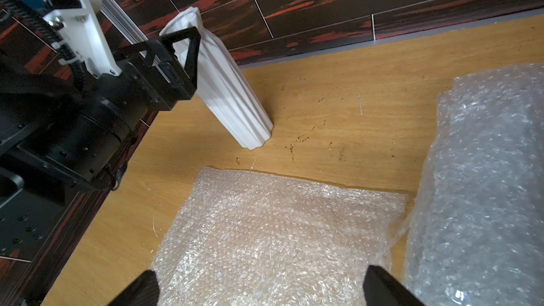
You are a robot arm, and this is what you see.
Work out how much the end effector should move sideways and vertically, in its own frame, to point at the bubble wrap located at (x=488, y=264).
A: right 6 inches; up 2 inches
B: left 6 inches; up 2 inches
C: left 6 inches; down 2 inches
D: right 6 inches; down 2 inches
D

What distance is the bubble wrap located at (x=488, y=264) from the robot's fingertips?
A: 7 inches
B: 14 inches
A

